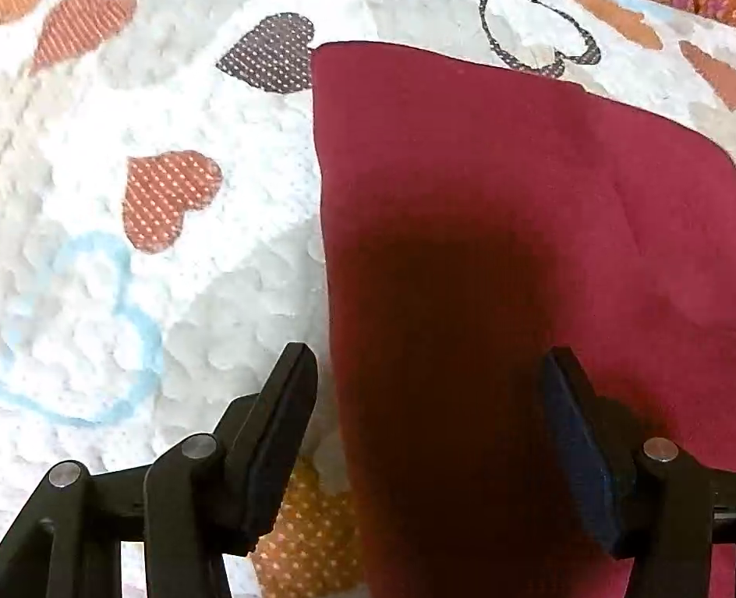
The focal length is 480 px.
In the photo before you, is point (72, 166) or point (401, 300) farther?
point (72, 166)

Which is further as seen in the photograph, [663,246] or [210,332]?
[210,332]

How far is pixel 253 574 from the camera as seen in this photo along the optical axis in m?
0.156

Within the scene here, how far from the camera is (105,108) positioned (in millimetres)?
241

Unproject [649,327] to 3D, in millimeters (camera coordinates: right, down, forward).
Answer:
(97, 12, 146)

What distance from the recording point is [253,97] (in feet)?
0.845

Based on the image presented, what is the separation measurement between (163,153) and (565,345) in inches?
8.52

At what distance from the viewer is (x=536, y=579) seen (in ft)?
0.366

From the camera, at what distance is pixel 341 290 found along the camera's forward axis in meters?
0.150

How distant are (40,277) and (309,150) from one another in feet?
0.510

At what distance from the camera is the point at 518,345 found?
14.2 cm

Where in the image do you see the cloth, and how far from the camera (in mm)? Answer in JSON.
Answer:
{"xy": [535, 263], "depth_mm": 152}

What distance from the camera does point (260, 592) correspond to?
153 millimetres

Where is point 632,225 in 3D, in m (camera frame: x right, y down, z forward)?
(0.101, -0.026, 0.163)

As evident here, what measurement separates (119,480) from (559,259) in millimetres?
143

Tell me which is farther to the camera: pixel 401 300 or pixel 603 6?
pixel 603 6

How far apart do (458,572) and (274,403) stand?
0.070m

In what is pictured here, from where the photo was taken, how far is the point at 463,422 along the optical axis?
0.133 m
